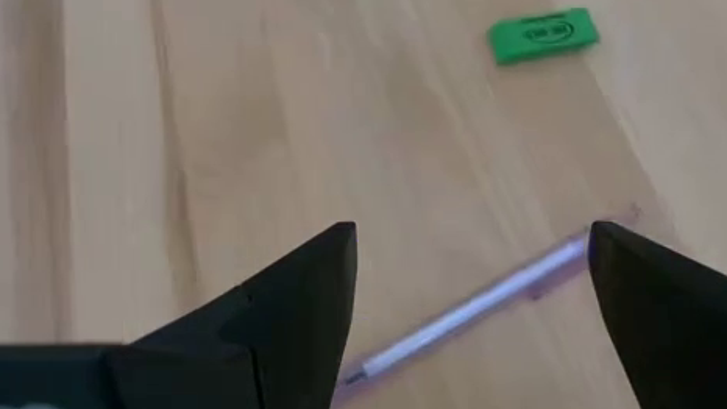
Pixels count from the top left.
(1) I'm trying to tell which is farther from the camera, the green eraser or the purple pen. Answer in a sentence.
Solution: When the green eraser and the purple pen are compared by camera distance, the farther is the green eraser.
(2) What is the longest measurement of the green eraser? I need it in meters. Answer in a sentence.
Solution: The longest measurement of the green eraser is around 0.050 metres.
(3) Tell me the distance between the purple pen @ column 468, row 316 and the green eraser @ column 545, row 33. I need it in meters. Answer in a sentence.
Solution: The Euclidean distance from the purple pen to the green eraser measures 0.132 metres.
